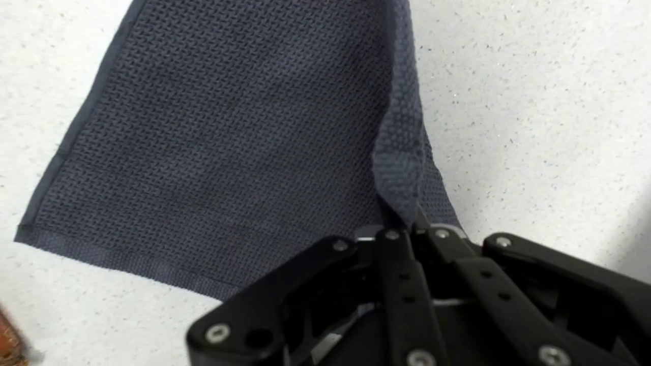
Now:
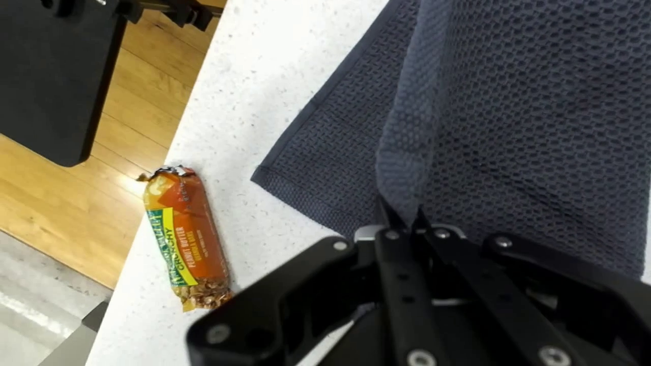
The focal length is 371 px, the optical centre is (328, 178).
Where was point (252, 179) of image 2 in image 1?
[16, 239]
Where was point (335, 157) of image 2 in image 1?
[99, 201]
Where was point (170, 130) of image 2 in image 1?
hidden
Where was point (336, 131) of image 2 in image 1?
[91, 177]
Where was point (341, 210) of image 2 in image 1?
[121, 249]
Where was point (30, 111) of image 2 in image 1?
out of view
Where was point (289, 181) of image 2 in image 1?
[58, 234]
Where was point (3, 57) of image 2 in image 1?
out of view
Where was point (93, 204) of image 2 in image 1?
out of view
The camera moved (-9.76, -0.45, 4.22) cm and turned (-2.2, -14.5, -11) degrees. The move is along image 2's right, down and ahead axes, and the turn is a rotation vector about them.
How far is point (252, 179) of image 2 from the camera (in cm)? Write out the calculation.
In image 1: (16, 239)
Lens distortion: small
Without the rotation = (16, 239) rotated by (2.2, 14.5, 11) degrees = (147, 173)
Disparity in x = 147 - 252 = -105 px
Pixels from centre = 147 - 328 = -181 px
Depth = (focal length * move right - pixels from centre * move ahead) / disparity = (371 * (-9.76) - (-181) * 4.22) / (-105) = (-3620.96 - (-763.82)) / (-105) = -2857.14 / (-105) = 27.2 cm
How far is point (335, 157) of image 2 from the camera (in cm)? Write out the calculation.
In image 1: (99, 201)
Lens distortion: small
Without the rotation = (99, 201) rotated by (2.2, 14.5, 11) degrees = (214, 154)
Disparity in x = 214 - 335 = -121 px
Pixels from centre = 214 - 328 = -114 px
Depth = (focal length * move right - pixels from centre * move ahead) / disparity = (371 * (-9.76) - (-114) * 4.22) / (-121) = (-3620.96 - (-481.08)) / (-121) = -3139.88 / (-121) = 25.9 cm
